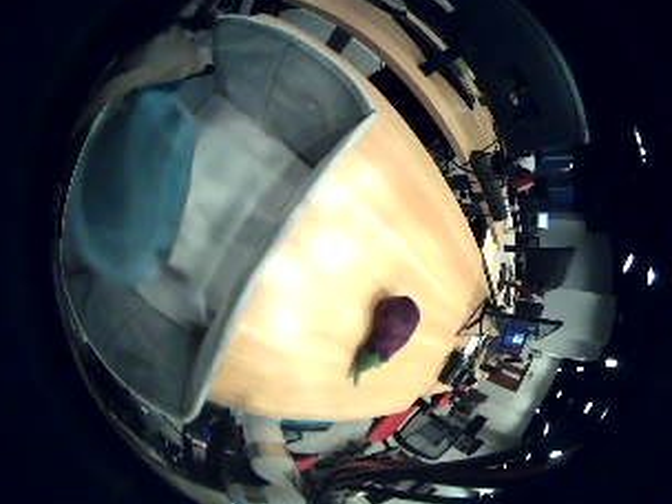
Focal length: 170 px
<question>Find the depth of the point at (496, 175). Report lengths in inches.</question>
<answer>The point at (496, 175) sits about 12.8in away.</answer>
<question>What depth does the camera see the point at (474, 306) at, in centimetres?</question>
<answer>70.5cm, roughly.</answer>
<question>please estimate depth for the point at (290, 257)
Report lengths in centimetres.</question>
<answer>Close to 25.1cm.</answer>
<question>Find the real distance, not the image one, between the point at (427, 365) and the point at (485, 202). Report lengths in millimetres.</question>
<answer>623mm or so.</answer>
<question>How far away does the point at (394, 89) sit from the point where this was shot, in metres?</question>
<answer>It's roughly 0.556m from the lens.</answer>
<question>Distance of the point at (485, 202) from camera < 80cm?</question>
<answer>Yep.</answer>
